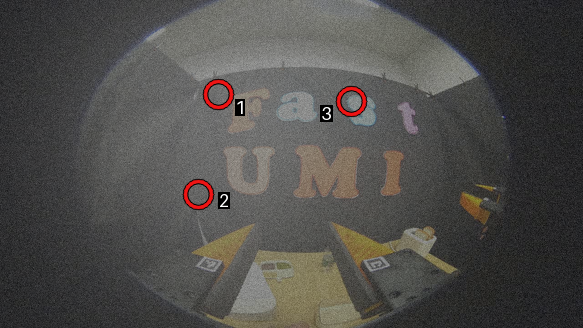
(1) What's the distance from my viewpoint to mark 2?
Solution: The depth is 0.893 metres.
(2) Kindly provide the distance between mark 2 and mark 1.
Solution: The distance is about 0.839 metres.
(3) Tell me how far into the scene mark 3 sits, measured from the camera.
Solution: 0.750 metres or so.
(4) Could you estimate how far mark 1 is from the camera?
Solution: Looks like 0.834 metres.
